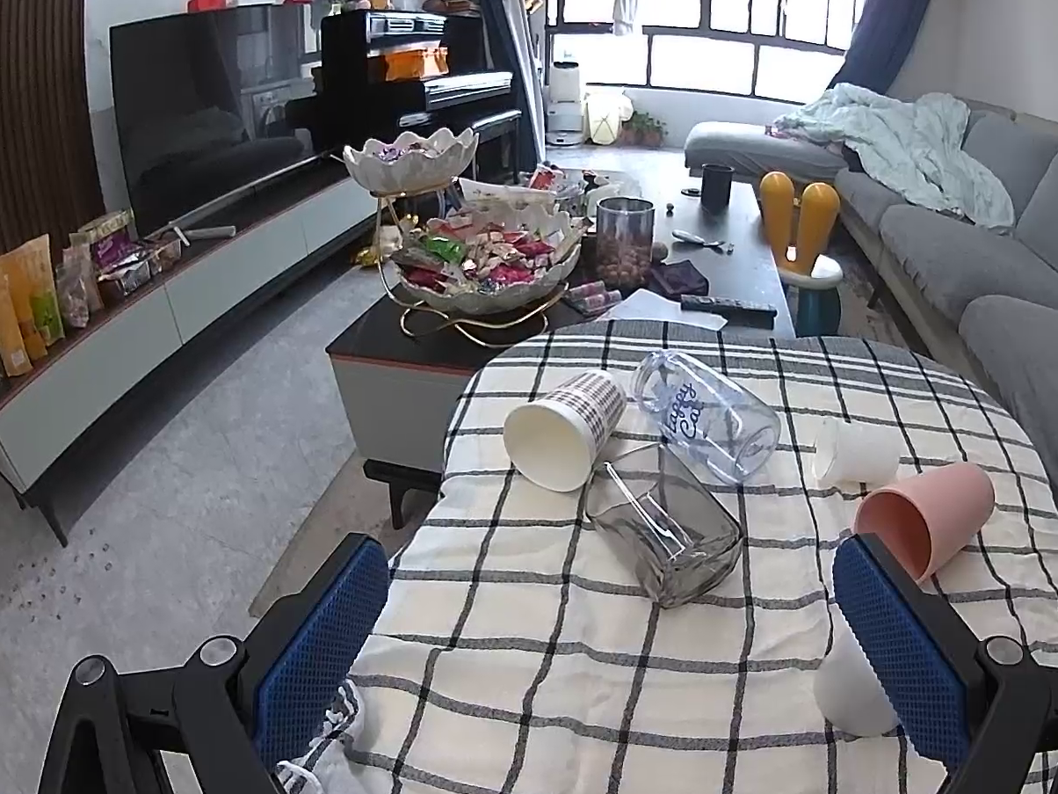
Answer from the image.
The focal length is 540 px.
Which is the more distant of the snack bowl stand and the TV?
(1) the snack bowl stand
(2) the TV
(2)

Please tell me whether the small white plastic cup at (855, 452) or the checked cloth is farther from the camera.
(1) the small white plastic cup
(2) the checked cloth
(1)

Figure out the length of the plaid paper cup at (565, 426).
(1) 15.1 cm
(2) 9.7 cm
(2)

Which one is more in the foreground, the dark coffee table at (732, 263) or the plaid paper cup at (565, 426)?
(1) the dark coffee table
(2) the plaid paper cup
(2)

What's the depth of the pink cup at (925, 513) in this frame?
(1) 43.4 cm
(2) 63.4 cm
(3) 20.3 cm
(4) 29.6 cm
(4)

